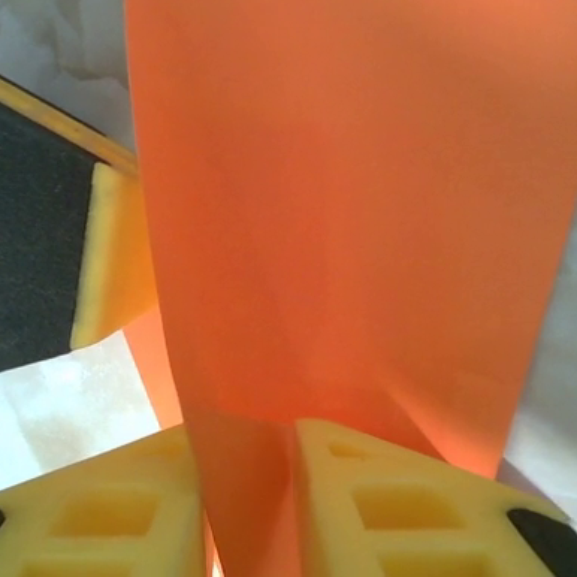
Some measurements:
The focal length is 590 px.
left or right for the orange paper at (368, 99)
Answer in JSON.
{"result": "right"}
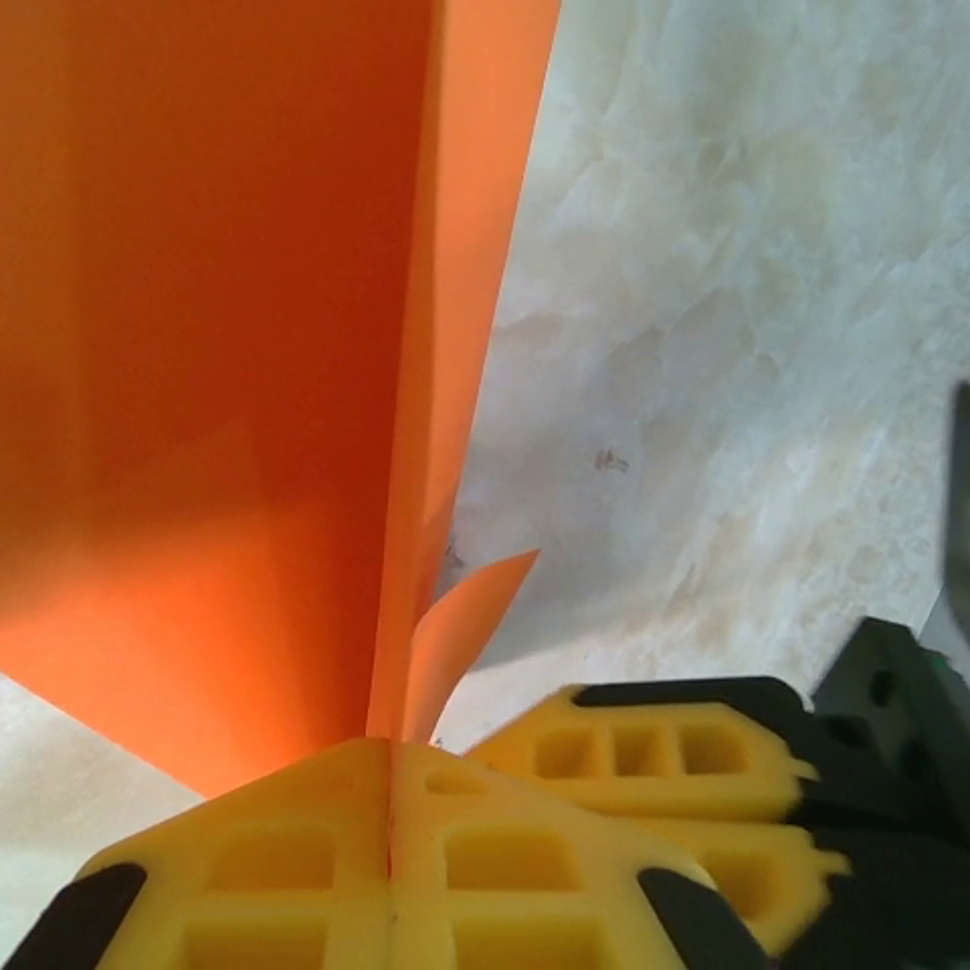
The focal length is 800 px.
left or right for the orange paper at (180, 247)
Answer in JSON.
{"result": "left"}
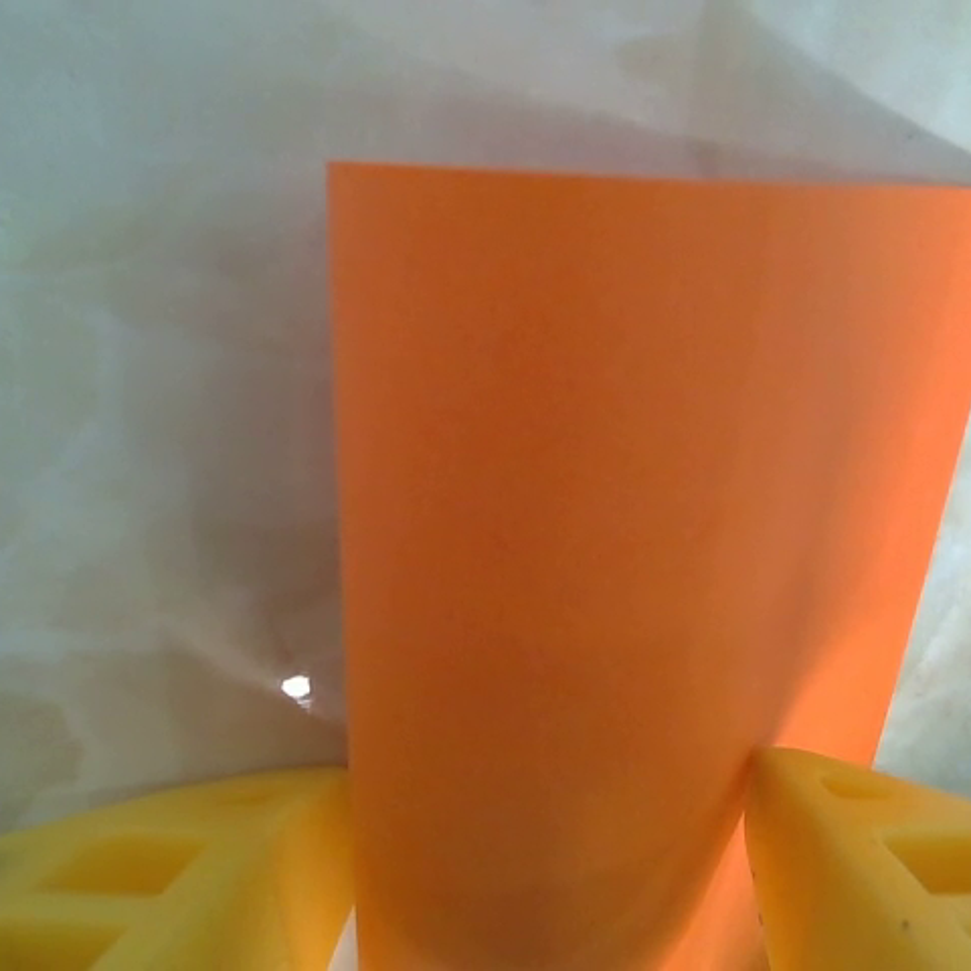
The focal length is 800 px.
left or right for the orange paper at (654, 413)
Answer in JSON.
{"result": "right"}
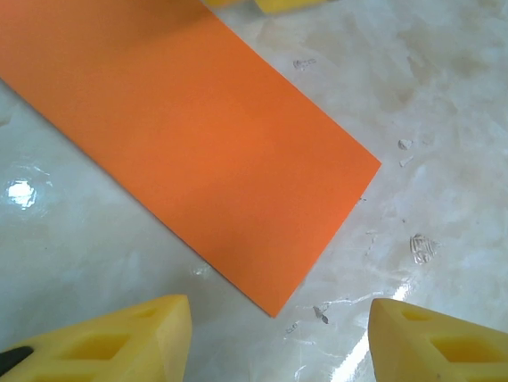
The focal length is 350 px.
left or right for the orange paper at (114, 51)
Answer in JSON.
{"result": "left"}
